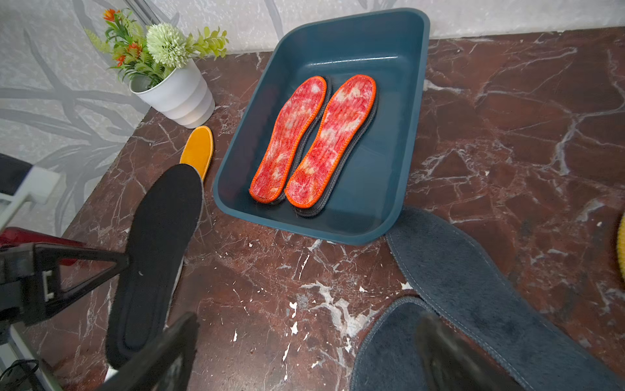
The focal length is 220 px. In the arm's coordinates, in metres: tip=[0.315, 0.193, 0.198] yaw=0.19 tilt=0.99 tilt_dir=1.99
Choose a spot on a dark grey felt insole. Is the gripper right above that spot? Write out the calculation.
Dark grey felt insole: at (389, 346)
Going straight down, the gripper lands at: (358, 323)
Offset right in the image ≈ 0.031 m
Offset up in the image ≈ -0.019 m
Image right, in the arm's axes = (cos(yaw), sin(yaw)) = (cos(0.19), sin(0.19)) = (0.982, 0.189)
Image up, in the arm's axes = (-sin(yaw), cos(yaw)) = (-0.189, 0.982)
Move = offset right × image right + offset up × image up = 0.031 × (0.982, 0.189) + (-0.019) × (-0.189, 0.982) = (0.034, -0.013) m
Goal = tip + move = (0.315, 0.193) + (0.034, -0.013) = (0.349, 0.180) m
Length of the move = √(0.034² + (-0.013)²) = 0.036 m
Lined up (within 0.02 m)? 0.036 ≥ 0.02, so no
